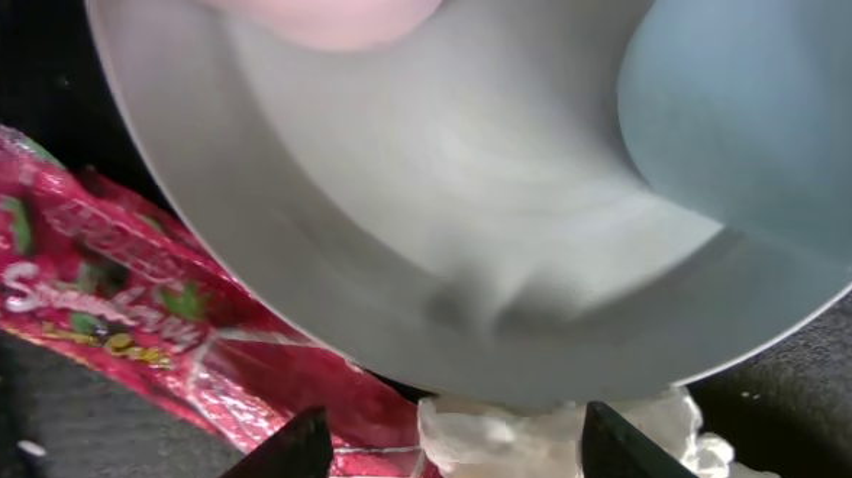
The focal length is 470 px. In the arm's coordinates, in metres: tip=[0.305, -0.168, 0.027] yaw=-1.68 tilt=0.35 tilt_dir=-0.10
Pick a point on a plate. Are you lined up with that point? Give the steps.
Plate: at (460, 219)
Where the gripper would land: (456, 412)
Offset right in the image ≈ 0.001 m
Offset up in the image ≈ 0.041 m
Image right, in the arm's axes = (cos(yaw), sin(yaw)) = (cos(-1.68), sin(-1.68)) = (-0.109, -0.994)
Image up, in the arm's axes = (-sin(yaw), cos(yaw)) = (0.994, -0.109)
Move = offset right · image right + offset up · image up = 0.001 · (-0.109, -0.994) + 0.041 · (0.994, -0.109) = (0.041, -0.005) m
New position = tip + move = (0.305, -0.168) + (0.041, -0.005) = (0.346, -0.173) m
Distance to move = √(0.041² + (-0.005)²) = 0.041 m
Lined up (within 0.02 m)? 0.041 ≥ 0.02, so no
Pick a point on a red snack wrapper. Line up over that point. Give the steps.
Red snack wrapper: at (126, 320)
Where the gripper would land: (456, 412)
Offset right in the image ≈ -0.078 m
Offset up in the image ≈ 0.018 m
Image right, in the arm's axes = (cos(yaw), sin(yaw)) = (cos(-1.68), sin(-1.68)) = (-0.109, -0.994)
Image up, in the arm's axes = (-sin(yaw), cos(yaw)) = (0.994, -0.109)
Move = offset right · image right + offset up · image up = -0.078 · (-0.109, -0.994) + 0.018 · (0.994, -0.109) = (0.026, 0.076) m
New position = tip + move = (0.305, -0.168) + (0.026, 0.076) = (0.331, -0.092) m
Distance to move = √(0.026² + 0.076²) = 0.080 m
Lined up before moving (within 0.02 m)? 0.080 ≥ 0.02, so no
